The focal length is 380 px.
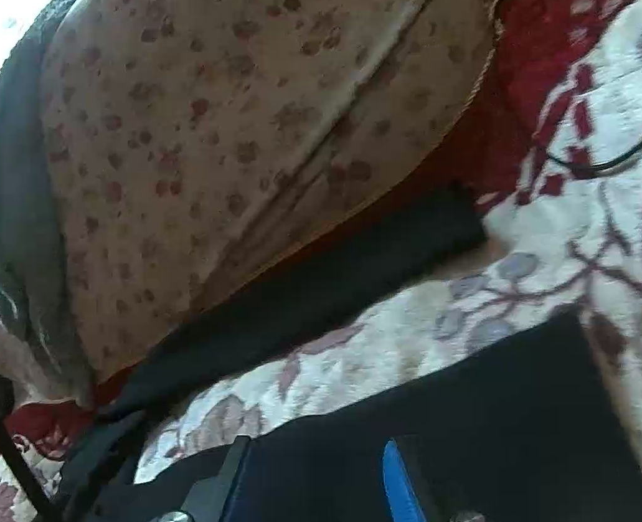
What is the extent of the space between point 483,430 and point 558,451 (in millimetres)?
35

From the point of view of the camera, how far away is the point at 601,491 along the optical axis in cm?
8.7

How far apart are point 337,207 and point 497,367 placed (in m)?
0.277

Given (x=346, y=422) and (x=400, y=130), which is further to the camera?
(x=400, y=130)

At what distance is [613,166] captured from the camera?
173mm

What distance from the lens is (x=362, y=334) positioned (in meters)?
0.239

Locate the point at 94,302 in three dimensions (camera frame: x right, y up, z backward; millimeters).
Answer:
(-369, -50, -548)

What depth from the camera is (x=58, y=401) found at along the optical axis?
646 millimetres

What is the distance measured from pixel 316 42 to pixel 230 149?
0.157 metres

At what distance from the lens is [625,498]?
81mm

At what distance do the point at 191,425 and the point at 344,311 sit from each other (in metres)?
0.165

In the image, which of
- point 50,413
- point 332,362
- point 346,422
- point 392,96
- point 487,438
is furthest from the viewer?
point 50,413

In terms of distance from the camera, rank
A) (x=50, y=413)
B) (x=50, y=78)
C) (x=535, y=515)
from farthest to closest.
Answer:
1. (x=50, y=413)
2. (x=50, y=78)
3. (x=535, y=515)

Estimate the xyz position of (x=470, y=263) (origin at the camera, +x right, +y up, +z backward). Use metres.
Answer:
(0.095, 0.001, -0.232)

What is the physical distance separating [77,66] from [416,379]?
0.595 m

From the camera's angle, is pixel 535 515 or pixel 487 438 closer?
pixel 535 515

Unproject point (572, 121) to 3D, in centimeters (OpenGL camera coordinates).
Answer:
(16.5, 10.4, -20.7)

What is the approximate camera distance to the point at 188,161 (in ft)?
1.468

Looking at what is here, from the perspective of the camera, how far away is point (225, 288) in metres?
0.467

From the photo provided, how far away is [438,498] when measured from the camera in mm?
76

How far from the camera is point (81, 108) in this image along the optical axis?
0.456 meters

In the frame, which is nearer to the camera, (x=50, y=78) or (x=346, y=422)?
(x=346, y=422)

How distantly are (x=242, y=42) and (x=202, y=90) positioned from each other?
0.077 metres
